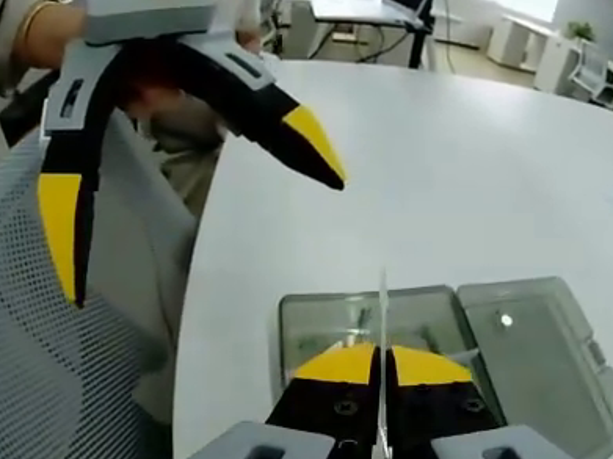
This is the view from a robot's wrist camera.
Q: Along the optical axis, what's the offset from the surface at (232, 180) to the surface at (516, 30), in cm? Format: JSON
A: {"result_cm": 269.9}
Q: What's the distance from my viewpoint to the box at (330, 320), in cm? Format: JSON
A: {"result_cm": 22.3}
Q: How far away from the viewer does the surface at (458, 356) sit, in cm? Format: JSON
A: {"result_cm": 17.0}
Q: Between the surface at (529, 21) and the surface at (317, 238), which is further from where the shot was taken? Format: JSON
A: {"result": "surface at (529, 21)"}
